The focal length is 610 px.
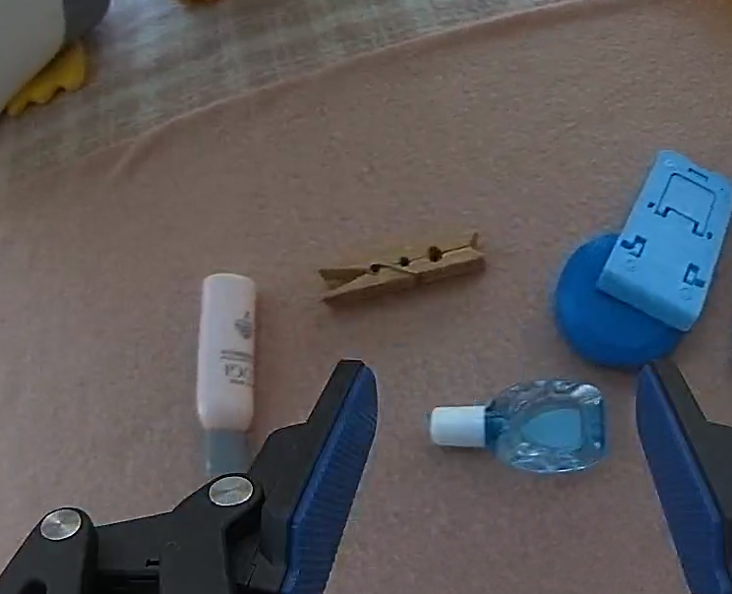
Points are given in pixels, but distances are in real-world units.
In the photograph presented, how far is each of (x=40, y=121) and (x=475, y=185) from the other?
23.8 cm

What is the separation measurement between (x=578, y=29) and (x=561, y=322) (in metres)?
0.151

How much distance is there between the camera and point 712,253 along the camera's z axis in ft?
0.620

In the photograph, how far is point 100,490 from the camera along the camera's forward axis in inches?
8.30

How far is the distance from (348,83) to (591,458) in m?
0.186

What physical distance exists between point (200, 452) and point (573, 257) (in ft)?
0.493

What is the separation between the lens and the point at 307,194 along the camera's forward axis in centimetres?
24.1

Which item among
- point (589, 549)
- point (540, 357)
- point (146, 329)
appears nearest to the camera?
point (589, 549)

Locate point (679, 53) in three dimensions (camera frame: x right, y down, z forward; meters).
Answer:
(0.144, -0.114, 0.239)

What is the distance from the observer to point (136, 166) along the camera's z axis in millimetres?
263

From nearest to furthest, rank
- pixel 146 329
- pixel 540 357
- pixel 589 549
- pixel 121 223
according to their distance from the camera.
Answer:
pixel 589 549
pixel 540 357
pixel 146 329
pixel 121 223

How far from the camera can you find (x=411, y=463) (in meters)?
0.198

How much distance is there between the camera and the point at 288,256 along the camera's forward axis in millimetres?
233

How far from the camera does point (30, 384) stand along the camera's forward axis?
232 millimetres

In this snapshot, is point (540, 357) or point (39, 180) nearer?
point (540, 357)

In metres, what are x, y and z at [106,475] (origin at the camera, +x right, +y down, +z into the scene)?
(-0.102, 0.070, 0.213)

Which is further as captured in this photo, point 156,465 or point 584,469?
point 156,465

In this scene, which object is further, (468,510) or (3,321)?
(3,321)

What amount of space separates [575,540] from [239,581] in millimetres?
140

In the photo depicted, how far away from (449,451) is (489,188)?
0.102 m

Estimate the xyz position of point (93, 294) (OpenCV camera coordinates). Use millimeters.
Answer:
(-117, 2, 242)

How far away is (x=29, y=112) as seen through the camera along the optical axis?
11.61 inches

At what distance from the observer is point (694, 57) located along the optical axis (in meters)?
0.238
